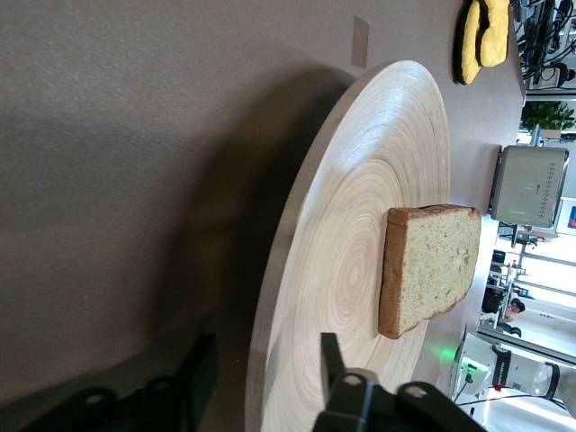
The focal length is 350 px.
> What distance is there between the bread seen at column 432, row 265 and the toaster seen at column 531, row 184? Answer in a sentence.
I get 98 cm.
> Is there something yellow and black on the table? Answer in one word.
Yes
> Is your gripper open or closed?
Open
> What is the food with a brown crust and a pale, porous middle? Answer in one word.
Bread
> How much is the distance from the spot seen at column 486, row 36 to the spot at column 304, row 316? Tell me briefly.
Approximately 49 cm.
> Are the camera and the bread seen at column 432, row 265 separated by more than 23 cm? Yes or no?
yes
